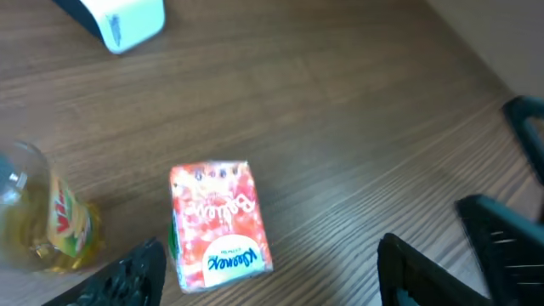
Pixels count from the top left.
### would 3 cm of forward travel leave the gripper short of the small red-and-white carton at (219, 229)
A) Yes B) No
A

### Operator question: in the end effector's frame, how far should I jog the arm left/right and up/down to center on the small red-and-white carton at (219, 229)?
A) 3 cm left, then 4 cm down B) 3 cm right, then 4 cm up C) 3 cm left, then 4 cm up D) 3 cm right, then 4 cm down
A

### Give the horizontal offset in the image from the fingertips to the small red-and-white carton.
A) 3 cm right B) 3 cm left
B

